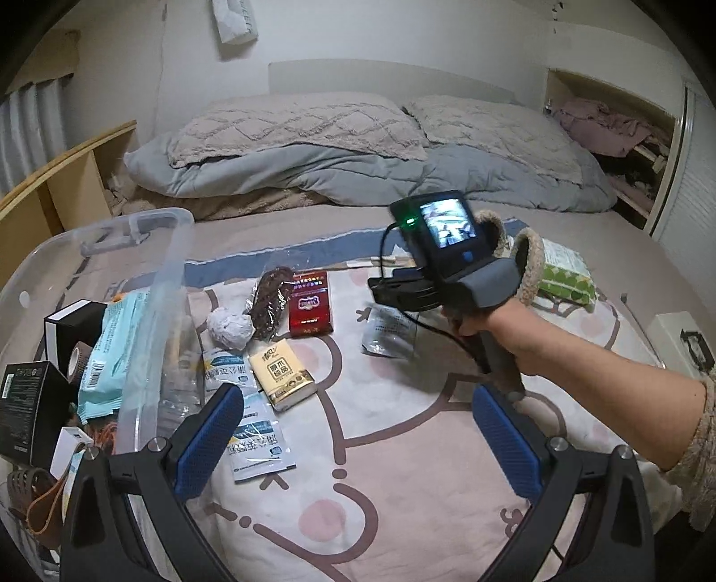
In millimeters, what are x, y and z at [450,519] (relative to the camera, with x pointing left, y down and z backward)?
(-91, 201, -192)

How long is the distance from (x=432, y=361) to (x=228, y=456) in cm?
26.1

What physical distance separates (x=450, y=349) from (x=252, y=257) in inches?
14.64

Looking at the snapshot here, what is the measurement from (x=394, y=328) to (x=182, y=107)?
3.583ft

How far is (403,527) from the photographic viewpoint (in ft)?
0.625

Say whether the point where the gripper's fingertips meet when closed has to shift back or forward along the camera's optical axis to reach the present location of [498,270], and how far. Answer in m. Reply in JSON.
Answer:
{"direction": "forward", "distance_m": 0.082}

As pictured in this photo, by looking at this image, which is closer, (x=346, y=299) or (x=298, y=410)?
(x=298, y=410)

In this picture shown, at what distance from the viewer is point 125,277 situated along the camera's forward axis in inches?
16.20

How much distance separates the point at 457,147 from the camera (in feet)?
2.168

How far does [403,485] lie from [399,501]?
0.058 feet

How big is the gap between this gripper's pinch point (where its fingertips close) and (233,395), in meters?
0.058

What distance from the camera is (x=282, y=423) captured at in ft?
0.900

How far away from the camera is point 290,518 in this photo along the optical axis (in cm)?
19.7

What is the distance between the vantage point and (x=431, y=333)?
1.168ft

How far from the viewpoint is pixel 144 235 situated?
0.236 meters

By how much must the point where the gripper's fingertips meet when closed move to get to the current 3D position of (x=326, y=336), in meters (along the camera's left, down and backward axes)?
(0.037, 0.004, -0.225)

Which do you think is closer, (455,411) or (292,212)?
(455,411)

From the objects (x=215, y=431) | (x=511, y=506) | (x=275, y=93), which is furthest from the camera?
(x=275, y=93)

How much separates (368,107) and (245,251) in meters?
0.503

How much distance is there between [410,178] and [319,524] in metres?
0.710

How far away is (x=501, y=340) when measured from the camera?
8.30 inches

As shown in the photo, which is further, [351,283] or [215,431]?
[351,283]

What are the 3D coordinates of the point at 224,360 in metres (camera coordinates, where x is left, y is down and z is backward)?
(0.164, 0.067, -0.315)

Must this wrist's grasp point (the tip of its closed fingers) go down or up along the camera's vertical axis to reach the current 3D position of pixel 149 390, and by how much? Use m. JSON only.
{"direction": "down", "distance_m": 0.021}

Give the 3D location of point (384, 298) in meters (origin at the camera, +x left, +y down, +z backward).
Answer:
(-0.028, -0.008, -0.267)

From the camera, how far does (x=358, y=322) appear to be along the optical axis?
14.66 inches

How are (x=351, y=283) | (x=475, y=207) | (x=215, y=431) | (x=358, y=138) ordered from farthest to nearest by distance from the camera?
(x=475, y=207)
(x=358, y=138)
(x=351, y=283)
(x=215, y=431)
